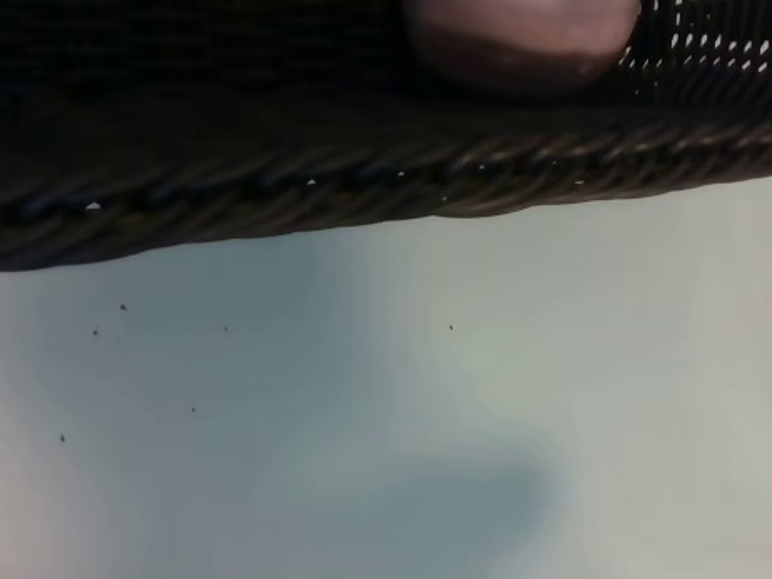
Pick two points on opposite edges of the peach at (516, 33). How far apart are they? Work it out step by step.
Actual size ≈ 7.8 cm
Edge pixels: (408, 33), (630, 33)
Size in the image = 630 - 408 = 222 px
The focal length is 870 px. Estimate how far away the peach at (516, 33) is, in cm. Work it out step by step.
Distance = focal length × actual size / size in the image = 870 × 7.8 / 222 = 30.6 cm
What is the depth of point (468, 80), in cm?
29.4
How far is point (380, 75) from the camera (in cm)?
28.7
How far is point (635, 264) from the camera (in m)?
0.36
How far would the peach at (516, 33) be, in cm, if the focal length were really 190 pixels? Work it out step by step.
Distance = focal length × actual size / size in the image = 190 × 7.8 / 222 = 6.7 cm
